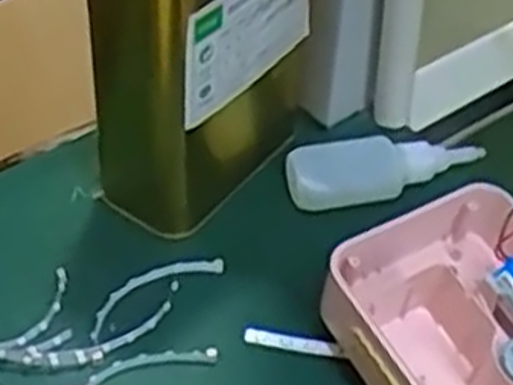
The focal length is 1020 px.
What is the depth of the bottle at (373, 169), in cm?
54.3
